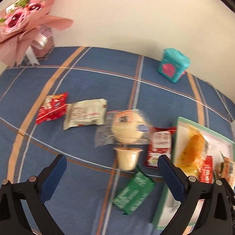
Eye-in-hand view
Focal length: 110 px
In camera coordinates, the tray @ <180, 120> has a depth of 23.1 centimetres.
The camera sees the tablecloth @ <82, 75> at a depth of 28.0 centimetres.
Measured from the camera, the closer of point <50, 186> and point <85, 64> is point <50, 186>.
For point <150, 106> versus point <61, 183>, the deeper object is point <150, 106>.
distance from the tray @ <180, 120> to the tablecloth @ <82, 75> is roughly 27.5 centimetres
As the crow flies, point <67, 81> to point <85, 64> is 8.4 centimetres.
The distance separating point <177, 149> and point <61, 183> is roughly 25.7 centimetres.
